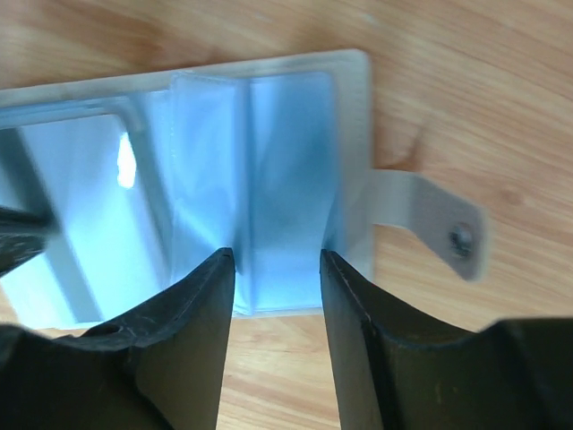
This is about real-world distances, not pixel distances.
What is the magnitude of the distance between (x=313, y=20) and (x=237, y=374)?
0.159m

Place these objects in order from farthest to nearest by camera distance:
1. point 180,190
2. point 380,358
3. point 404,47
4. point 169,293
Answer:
point 180,190, point 404,47, point 169,293, point 380,358

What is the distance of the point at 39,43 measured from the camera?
12.4 cm

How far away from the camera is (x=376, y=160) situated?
136 millimetres

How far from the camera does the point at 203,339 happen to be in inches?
3.80

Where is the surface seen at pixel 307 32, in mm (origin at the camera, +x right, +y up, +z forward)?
(7, 57, 119)

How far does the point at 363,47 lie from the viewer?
0.120 m

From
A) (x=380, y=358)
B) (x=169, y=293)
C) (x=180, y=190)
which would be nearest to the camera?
(x=380, y=358)

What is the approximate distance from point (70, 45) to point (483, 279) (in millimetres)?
175

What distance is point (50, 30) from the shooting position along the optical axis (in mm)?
122

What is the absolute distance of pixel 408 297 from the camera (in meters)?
0.163

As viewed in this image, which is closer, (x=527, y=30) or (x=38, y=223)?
(x=527, y=30)

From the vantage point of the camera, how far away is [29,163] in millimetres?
142

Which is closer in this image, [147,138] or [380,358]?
[380,358]

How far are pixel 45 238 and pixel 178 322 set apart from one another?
0.335 feet

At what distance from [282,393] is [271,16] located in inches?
6.67

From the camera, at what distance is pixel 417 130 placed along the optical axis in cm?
13.1

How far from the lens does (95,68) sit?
0.127 metres

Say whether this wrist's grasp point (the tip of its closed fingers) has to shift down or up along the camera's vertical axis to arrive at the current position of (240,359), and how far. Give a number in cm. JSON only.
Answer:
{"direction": "down", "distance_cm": 5.2}

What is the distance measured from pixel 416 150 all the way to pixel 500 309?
82 millimetres

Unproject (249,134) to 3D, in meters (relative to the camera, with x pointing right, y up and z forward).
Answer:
(-0.013, 0.028, 0.133)

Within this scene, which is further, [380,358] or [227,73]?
[227,73]

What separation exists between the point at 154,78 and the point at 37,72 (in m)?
0.041

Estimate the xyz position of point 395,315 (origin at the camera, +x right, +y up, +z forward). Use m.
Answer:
(0.023, -0.022, 0.083)

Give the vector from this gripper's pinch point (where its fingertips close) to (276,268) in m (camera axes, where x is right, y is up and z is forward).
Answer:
(0.004, -0.005, 0.008)

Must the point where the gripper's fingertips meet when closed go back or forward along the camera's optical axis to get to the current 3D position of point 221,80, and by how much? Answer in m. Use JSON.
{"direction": "back", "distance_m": 0.023}

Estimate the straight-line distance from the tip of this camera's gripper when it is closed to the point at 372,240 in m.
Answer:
0.042
